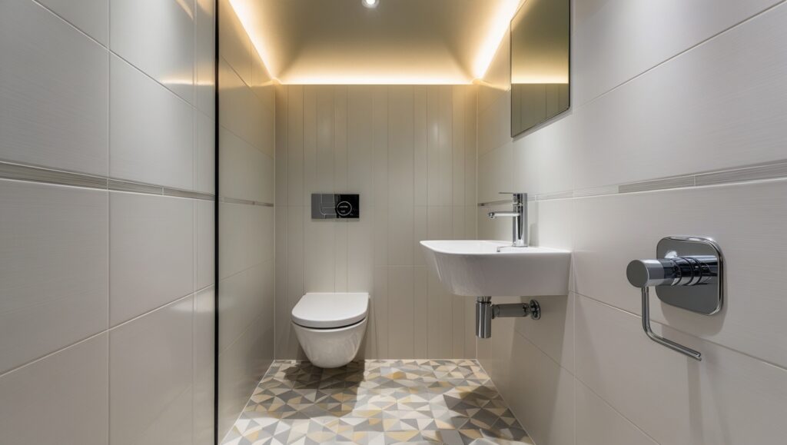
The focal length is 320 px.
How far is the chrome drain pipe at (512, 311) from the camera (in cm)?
143.9
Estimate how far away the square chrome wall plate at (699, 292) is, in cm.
70.6
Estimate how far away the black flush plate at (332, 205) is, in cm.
222.9
